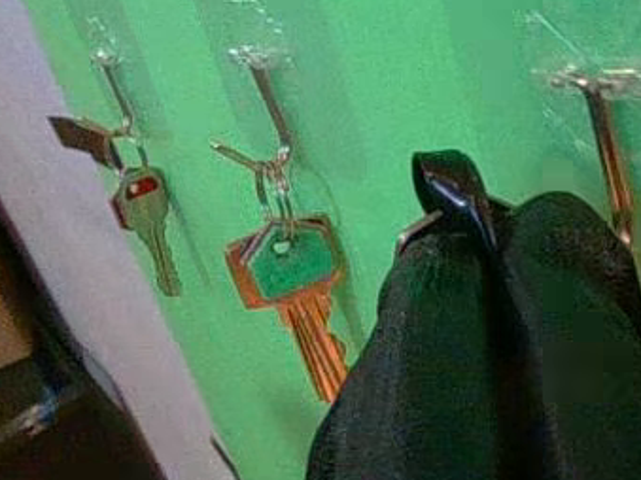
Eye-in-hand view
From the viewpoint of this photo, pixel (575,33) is 93 millimeters away.
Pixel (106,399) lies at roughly 736 millimeters from the camera.
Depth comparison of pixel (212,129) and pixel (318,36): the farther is pixel (212,129).
